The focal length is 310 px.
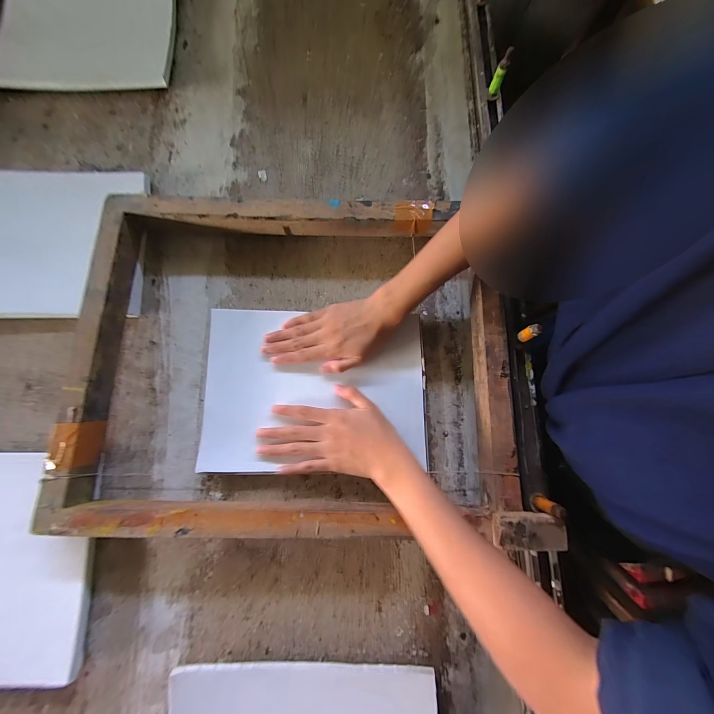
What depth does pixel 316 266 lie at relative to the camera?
1.407ft

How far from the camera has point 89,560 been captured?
0.35m

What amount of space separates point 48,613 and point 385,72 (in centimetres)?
84.8

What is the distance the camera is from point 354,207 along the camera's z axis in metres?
0.40

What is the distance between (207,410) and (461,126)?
0.57 metres

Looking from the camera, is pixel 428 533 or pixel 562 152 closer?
pixel 428 533

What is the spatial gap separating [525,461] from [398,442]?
0.489 ft

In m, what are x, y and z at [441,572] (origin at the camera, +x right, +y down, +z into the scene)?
(0.073, 0.185, 0.265)

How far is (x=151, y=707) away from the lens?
328 millimetres

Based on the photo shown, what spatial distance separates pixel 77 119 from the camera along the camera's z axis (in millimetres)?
475

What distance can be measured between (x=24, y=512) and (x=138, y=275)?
0.31 m

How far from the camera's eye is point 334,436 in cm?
35.5

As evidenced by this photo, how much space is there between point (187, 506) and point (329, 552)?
168 millimetres

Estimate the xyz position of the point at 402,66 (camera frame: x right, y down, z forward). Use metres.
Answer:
(0.075, -0.479, 0.507)

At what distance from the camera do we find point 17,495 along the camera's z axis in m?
0.36

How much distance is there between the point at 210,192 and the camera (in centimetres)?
45.7

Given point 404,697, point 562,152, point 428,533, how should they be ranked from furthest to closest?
point 562,152, point 404,697, point 428,533

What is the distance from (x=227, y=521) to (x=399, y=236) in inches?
16.01

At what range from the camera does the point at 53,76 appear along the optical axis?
0.46 m

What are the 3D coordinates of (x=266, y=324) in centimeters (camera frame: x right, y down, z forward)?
(-11.9, -4.3, 40.4)

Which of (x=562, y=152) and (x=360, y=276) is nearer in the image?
(x=360, y=276)

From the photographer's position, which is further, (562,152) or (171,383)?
(562,152)

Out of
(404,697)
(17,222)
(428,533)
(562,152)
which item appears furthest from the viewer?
(562,152)
